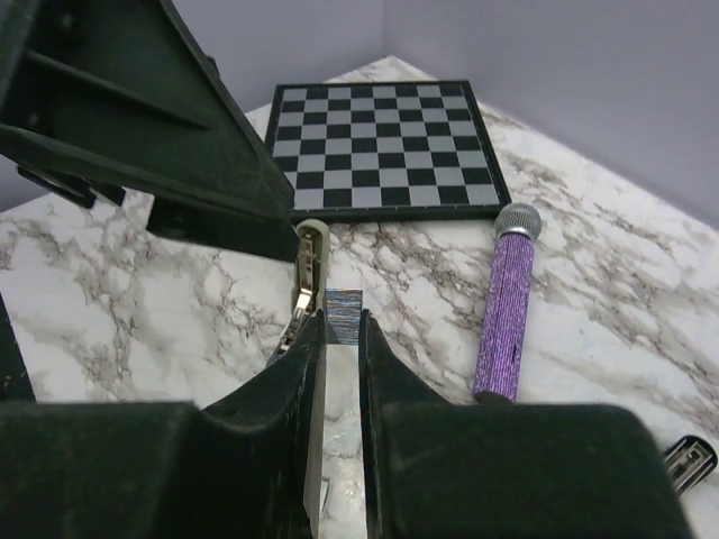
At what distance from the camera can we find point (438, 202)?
0.534 metres

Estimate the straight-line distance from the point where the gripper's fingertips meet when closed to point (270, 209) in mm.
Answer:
47

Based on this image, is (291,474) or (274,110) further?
(274,110)

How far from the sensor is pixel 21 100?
4.50 inches

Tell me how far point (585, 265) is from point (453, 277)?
153mm

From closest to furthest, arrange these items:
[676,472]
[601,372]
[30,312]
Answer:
1. [676,472]
2. [601,372]
3. [30,312]

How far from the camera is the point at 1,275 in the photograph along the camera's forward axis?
501mm

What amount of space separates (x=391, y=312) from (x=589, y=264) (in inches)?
9.25

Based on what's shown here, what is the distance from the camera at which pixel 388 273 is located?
49.2 cm

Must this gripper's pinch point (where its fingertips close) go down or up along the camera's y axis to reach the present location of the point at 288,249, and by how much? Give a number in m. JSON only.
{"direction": "up", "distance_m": 0.031}

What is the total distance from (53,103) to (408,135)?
21.42 inches

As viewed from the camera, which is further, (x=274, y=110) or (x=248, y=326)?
(x=274, y=110)

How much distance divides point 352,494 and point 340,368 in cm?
11.1

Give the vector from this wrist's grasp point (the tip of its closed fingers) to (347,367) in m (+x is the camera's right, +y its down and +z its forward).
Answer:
(-0.008, 0.071, 0.271)

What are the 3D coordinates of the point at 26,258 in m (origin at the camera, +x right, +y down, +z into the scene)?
(-0.399, -0.015, 0.517)

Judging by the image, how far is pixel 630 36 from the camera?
0.512 meters

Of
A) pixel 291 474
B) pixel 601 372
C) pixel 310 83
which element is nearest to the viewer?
pixel 291 474

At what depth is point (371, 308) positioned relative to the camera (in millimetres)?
463

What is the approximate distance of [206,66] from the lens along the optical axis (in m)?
0.132

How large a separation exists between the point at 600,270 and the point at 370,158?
31.3 cm

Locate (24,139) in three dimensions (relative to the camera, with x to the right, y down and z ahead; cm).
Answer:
(-8.7, -3.4, 11.2)

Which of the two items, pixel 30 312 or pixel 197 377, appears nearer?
pixel 197 377

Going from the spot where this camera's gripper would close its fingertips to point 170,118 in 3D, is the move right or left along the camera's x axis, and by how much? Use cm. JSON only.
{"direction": "left", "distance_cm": 5.1}

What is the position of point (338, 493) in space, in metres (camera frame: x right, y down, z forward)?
(-0.019, 0.177, 0.350)

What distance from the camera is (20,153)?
0.378 feet

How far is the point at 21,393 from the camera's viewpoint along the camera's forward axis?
0.411 m
